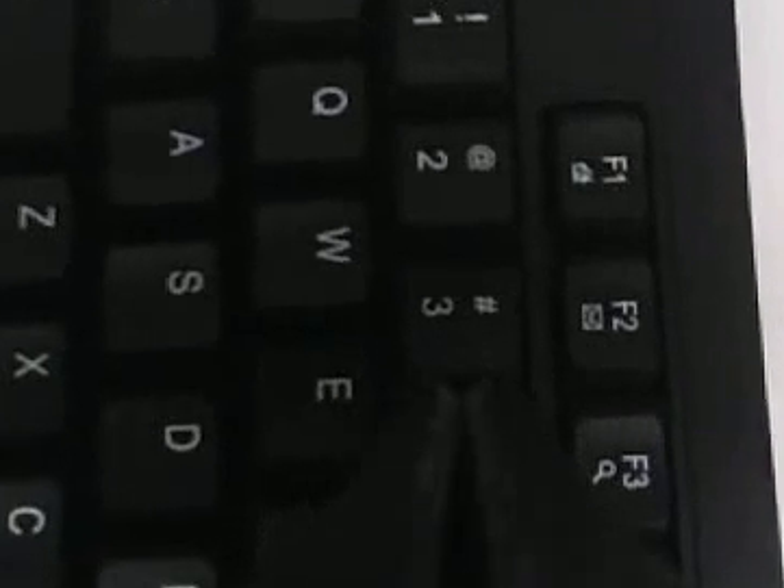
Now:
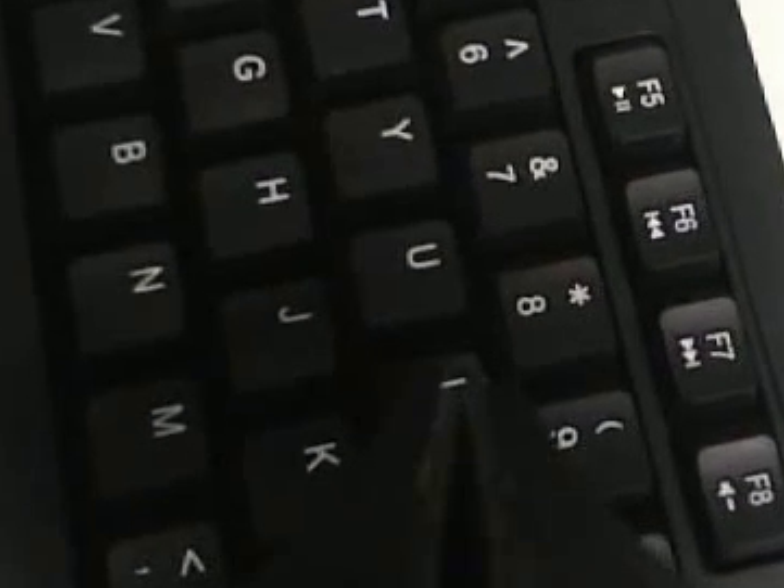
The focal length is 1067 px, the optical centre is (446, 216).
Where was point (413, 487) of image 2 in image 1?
on the gripper
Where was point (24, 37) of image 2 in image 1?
out of view
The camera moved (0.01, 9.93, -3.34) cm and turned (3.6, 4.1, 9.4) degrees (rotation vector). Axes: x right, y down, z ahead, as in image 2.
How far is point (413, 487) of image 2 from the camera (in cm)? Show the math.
In image 1: it moves with the camera, so can't triangulate
Estimated depth ≈ 9.0 cm
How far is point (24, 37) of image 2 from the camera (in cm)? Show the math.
In image 1: out of view, so can't triangulate
Estimated depth ≈ 15.5 cm
